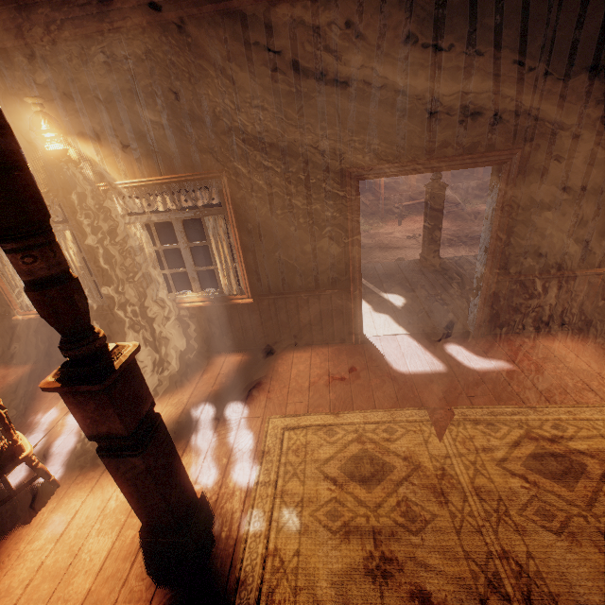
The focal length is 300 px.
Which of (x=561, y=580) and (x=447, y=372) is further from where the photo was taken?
(x=447, y=372)

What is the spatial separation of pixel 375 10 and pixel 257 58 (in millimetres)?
1151

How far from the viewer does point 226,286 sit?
4059 millimetres

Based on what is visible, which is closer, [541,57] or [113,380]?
[113,380]

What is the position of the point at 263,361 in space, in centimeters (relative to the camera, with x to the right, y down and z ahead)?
(-55, 82, 422)

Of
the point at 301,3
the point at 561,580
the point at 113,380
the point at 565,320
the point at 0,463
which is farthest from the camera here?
the point at 565,320

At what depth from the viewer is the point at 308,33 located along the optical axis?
9.33ft

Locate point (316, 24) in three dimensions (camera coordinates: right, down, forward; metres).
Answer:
(0.13, -2.58, 2.81)

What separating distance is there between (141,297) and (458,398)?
4163mm

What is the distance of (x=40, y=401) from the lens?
3996 millimetres

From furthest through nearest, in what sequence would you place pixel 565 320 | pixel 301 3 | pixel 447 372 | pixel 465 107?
pixel 565 320
pixel 447 372
pixel 465 107
pixel 301 3

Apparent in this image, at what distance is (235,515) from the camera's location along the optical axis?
2.46m

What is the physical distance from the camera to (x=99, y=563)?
89.0 inches

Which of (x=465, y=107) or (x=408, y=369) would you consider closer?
(x=465, y=107)

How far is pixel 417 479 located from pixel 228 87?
13.4 feet

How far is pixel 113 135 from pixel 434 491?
469 cm

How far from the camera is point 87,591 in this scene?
2123 mm

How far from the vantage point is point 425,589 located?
75.2 inches

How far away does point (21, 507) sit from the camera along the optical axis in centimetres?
272

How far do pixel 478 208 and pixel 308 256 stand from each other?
14.1 meters

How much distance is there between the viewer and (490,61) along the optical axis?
2861 mm

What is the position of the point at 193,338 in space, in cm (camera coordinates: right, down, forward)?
(-163, 54, 451)

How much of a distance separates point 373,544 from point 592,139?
4293 millimetres
